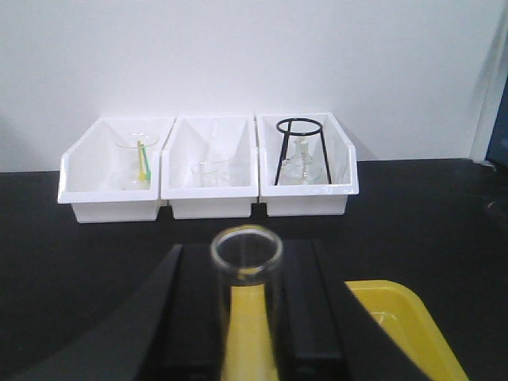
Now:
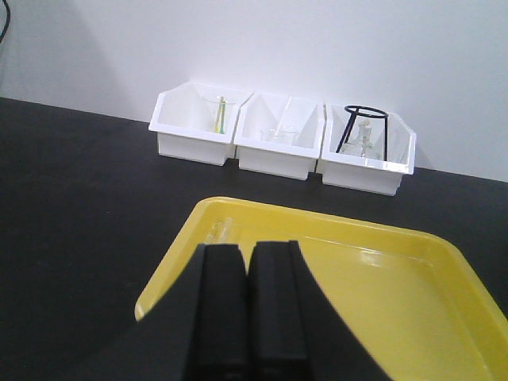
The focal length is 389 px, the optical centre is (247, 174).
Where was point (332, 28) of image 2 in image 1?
[245, 34]
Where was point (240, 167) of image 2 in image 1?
[176, 217]
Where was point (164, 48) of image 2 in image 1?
[60, 86]
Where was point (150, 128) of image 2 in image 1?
[60, 200]
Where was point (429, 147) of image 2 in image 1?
[370, 139]
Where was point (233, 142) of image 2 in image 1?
[161, 197]
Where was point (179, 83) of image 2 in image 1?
[89, 122]
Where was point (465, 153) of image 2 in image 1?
[406, 139]
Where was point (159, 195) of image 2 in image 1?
[84, 294]
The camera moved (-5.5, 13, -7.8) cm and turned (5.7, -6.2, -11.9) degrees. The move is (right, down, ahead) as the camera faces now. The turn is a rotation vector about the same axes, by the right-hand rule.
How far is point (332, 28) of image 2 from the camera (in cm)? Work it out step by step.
Same point in image 1: (245, 34)
Lens distortion: small
Corrected for the turn = (245, 34) rotated by (-5.7, 6.2, 11.9) degrees = (311, 82)
Shift in y = 82 - 28 = 54 px
Pixels from centre = 82 - 174 = -92 px
Depth = (focal length * move down - pixels from centre * move ahead) / shift = (389 * 13 - (-92) * (-7.8)) / 54 = (5057 - 717.6) / 54 = 4339.4 / 54 = 80.4 cm
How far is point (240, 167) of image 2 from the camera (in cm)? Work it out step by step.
Same point in image 1: (176, 217)
Lens distortion: small
Corrected for the turn = (176, 217) rotated by (-5.7, 6.2, 11.9) degrees = (207, 244)
Shift in y = 244 - 167 = 77 px
Pixels from centre = 244 - 174 = 70 px
Depth = (focal length * move down - pixels from centre * move ahead) / shift = (389 * 13 - 70 * (-7.8)) / 77 = (5057 - (-546)) / 77 = 5603 / 77 = 72.8 cm
